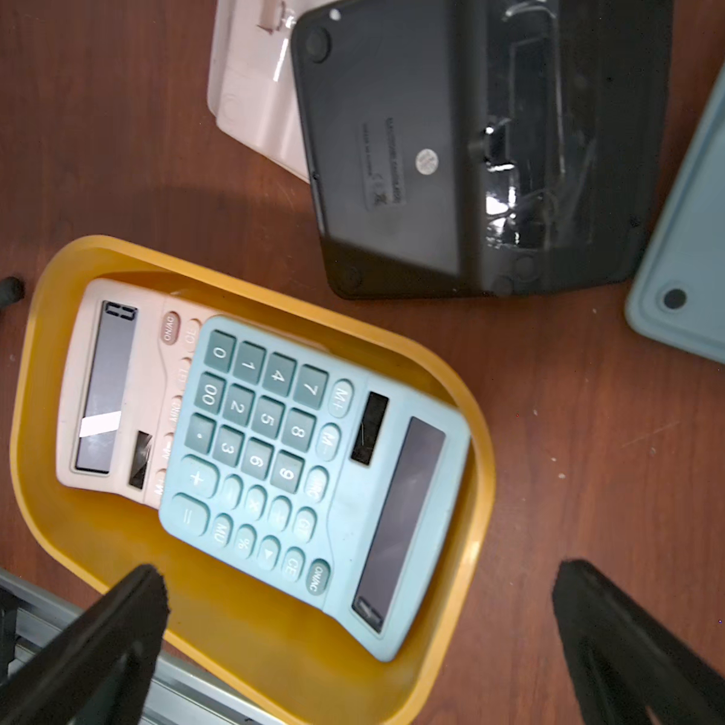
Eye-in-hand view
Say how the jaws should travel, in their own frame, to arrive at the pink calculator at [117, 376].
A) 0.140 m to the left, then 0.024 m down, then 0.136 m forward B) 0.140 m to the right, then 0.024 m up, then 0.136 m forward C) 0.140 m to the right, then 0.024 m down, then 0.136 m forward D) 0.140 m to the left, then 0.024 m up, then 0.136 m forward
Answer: A
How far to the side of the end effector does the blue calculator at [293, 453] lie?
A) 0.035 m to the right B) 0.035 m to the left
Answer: B
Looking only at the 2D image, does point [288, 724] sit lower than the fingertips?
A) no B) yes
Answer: B
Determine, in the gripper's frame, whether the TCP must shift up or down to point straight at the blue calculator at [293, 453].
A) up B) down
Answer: B
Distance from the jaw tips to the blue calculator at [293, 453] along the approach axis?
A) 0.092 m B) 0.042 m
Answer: A
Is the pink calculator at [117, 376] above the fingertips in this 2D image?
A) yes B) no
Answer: A
